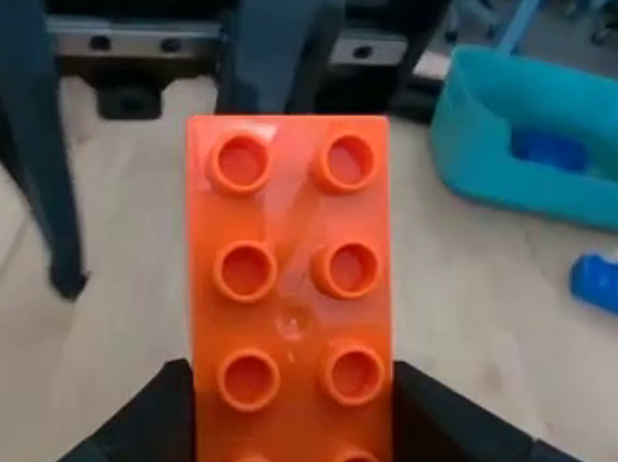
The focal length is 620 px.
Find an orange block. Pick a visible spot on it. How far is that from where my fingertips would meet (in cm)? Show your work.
Where the fingertips would meet: pixel (286, 388), depth ≈ 10.9 cm
Orange block: pixel (290, 447), depth ≈ 9.4 cm
Forward = object depth − fingertip depth = 9.4 − 10.9 = -1.5 cm
Right of the fingertips ≈ -0.1 cm
Down from the fingertips ≈ 0.7 cm
Straight-line distance = √(forward² + right² + down²) = √((-1.5)² + (-0.1)² + 0.7²) = 1.7 cm
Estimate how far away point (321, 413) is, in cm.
9.5
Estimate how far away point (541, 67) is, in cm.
53.9
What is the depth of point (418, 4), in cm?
16.7
